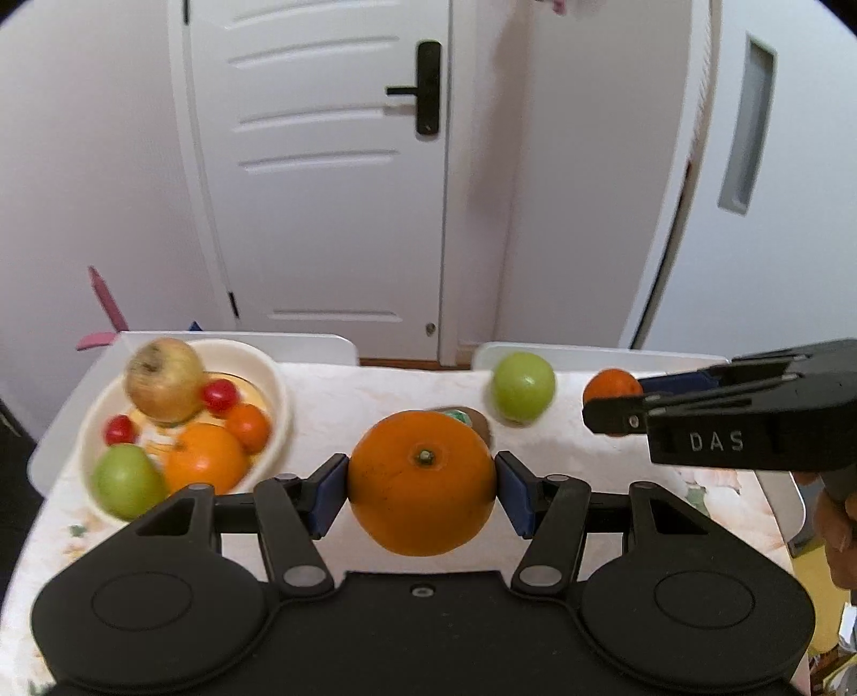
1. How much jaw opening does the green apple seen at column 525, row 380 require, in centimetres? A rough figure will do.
Approx. 5 centimetres.
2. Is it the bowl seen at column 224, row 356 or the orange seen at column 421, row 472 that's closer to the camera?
The orange.
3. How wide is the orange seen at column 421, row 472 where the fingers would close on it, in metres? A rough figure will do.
Approx. 0.05 metres.
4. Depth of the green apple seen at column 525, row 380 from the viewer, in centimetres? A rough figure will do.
Approx. 30 centimetres.
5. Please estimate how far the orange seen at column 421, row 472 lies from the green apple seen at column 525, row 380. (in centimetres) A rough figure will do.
Approx. 19 centimetres.
